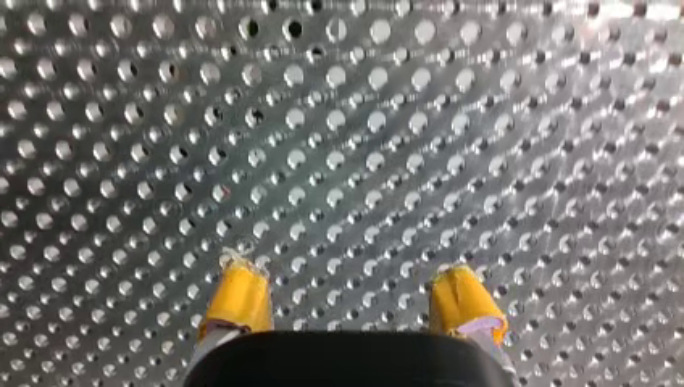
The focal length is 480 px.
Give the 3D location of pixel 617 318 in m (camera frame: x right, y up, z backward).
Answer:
(0.150, -0.061, -0.268)

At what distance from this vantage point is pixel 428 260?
262 millimetres

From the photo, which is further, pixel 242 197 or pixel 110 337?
pixel 110 337

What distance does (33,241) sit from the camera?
260 mm

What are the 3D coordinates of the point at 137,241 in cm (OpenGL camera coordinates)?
(-11.1, -1.8, -26.3)

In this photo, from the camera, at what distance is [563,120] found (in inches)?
8.74

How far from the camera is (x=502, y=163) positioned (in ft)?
0.76

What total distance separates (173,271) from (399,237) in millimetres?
125

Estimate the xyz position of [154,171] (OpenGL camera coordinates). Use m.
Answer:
(-0.095, 0.018, -0.243)

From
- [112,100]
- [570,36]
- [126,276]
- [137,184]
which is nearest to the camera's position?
[570,36]

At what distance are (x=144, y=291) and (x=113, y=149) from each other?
83mm

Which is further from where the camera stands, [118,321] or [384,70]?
[118,321]

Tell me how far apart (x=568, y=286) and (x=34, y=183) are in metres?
0.28

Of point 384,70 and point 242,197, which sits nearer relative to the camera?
point 384,70

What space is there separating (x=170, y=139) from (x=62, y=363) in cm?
15.9

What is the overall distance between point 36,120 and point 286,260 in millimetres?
139

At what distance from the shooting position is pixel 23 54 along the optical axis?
221mm

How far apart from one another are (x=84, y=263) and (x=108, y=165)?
0.201 ft

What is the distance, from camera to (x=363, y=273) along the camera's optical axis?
266 millimetres

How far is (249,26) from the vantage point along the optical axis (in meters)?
0.21

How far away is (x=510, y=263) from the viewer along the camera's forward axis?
260 mm

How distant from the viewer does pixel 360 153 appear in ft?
0.77

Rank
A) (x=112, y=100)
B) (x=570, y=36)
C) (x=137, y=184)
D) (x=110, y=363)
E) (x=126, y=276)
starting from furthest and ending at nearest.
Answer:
(x=110, y=363), (x=126, y=276), (x=137, y=184), (x=112, y=100), (x=570, y=36)
